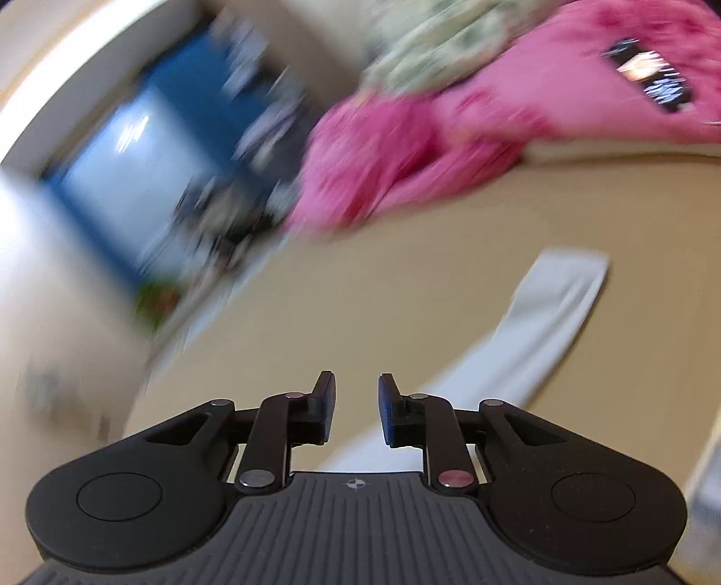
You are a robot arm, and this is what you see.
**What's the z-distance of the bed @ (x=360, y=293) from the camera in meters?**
approx. 0.649 metres

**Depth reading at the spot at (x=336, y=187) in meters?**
approx. 0.959 metres

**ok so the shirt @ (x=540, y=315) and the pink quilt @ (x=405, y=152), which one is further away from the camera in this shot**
the pink quilt

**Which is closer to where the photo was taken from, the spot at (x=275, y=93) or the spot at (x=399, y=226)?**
the spot at (x=399, y=226)

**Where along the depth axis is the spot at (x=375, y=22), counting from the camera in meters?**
approx. 0.878 metres

